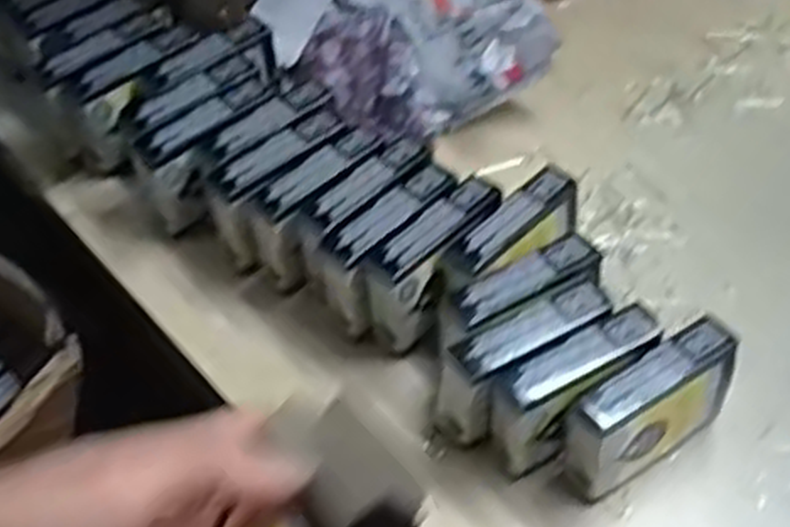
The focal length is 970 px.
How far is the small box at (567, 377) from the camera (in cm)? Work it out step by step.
Edges: (643, 307), (502, 464)
Actual size ~ 8.9 cm
Size in the image = sqrt((643 - 502)**2 + (464 - 307)**2) = 211 px
Depth = focal length * actual size / size in the image = 970 * 8.9 / 211 = 40.9 cm
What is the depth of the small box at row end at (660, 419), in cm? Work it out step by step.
Edges: (563, 466), (738, 346)
Actual size ~ 8.8 cm
Size in the image = sqrt((738 - 563)**2 + (466 - 346)**2) = 212 px
Depth = focal length * actual size / size in the image = 970 * 8.8 / 212 = 40.3 cm
